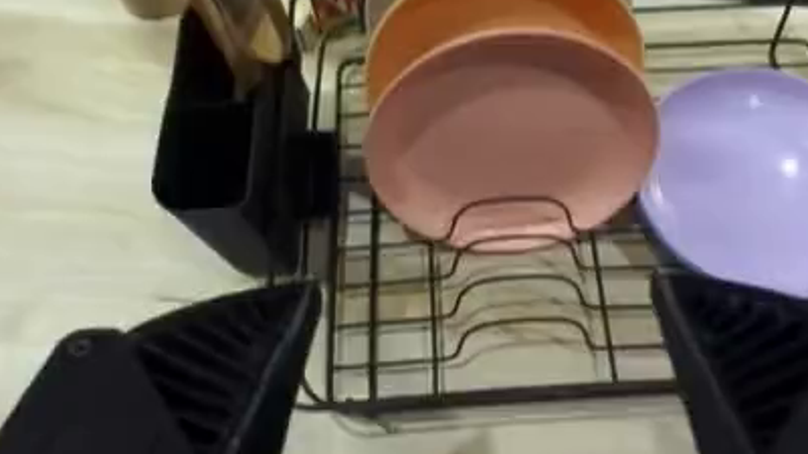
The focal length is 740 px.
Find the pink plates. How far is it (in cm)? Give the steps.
Position in the image: (512, 142)
Endpoints: (366, 141), (657, 141)
Span in pixels = 657 − 366 = 291 px
True span ≈ 17.4 cm
Depth = focal length × true span / span in pixels = 740 × 17.4 / 291 = 44.2 cm
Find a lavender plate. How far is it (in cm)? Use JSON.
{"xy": [774, 182], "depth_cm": 50.4}
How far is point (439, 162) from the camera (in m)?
0.463
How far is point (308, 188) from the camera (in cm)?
48.7
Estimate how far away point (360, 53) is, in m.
0.590
